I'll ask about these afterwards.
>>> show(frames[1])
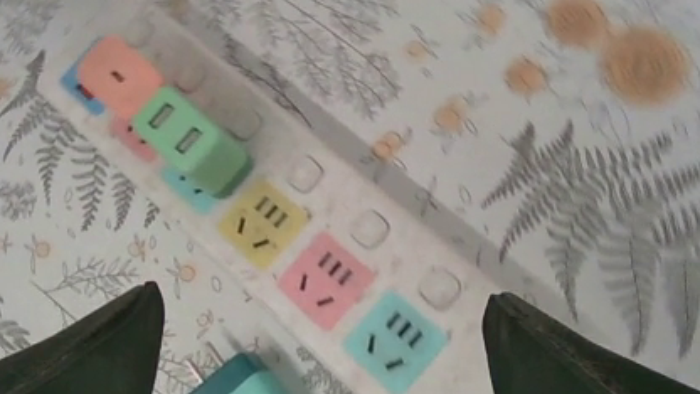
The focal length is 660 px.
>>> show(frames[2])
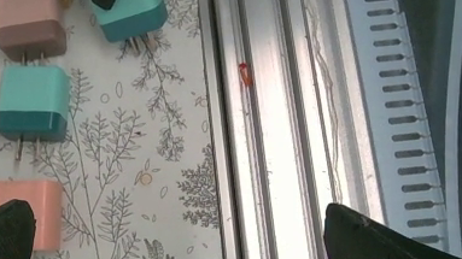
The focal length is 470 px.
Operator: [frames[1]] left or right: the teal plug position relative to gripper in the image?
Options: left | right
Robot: left
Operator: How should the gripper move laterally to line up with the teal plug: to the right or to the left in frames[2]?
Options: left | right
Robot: left
